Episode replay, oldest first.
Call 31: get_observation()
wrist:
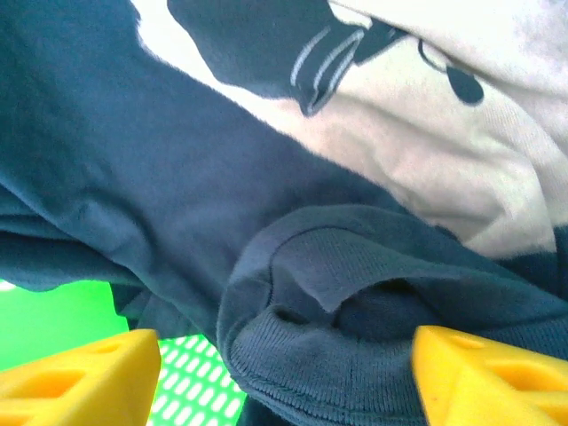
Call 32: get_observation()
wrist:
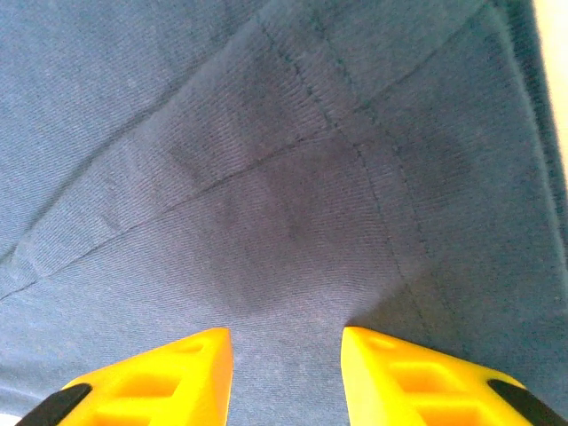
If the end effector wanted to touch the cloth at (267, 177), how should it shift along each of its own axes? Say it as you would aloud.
left: zero centimetres; up: four centimetres; forward: one centimetre

